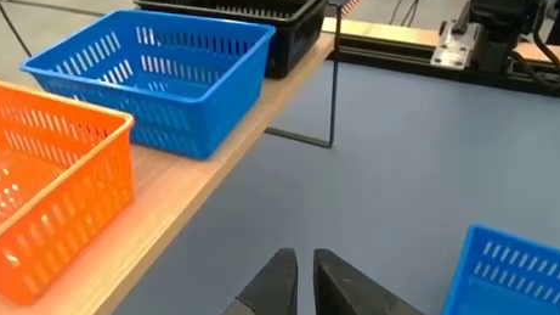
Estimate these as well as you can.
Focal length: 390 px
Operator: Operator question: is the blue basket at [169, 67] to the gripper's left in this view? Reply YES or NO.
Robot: YES
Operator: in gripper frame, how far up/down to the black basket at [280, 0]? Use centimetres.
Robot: up by 10.6 cm
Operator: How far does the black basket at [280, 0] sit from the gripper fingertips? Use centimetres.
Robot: roughly 35.3 cm
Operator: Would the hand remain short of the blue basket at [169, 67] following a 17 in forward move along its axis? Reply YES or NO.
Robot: NO
